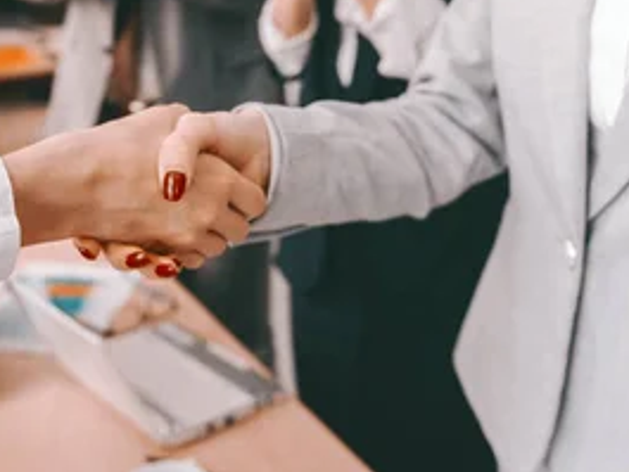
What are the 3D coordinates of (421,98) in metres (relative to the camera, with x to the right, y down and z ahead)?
(0.14, -0.18, 1.31)

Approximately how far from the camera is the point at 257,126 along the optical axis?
1213 mm

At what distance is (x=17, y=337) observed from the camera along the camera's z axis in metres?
1.56

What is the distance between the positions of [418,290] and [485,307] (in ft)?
1.53

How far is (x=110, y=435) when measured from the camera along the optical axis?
133 centimetres

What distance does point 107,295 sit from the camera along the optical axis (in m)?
1.61

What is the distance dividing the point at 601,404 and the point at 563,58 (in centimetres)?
36

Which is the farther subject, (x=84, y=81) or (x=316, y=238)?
(x=84, y=81)

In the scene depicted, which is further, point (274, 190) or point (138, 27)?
point (138, 27)

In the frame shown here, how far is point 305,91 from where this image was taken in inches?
69.9

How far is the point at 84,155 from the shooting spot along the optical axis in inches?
42.0

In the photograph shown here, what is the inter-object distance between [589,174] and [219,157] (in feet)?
1.36

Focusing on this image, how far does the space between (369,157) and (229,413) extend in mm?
396

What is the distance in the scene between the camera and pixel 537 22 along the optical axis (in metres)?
1.07

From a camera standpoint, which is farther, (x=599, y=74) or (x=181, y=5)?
(x=181, y=5)

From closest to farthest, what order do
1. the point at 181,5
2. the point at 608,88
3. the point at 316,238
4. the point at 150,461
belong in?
1. the point at 608,88
2. the point at 150,461
3. the point at 316,238
4. the point at 181,5

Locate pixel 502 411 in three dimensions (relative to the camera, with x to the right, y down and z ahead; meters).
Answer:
(0.21, 0.20, 1.21)

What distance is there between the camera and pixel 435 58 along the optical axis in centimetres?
134

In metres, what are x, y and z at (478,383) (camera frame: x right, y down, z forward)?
(0.20, 0.18, 1.27)

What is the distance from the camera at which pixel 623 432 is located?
1063 mm

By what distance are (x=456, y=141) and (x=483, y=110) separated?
52mm

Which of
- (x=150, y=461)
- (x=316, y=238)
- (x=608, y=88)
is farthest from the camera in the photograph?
(x=316, y=238)

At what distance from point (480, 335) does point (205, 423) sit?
37 cm
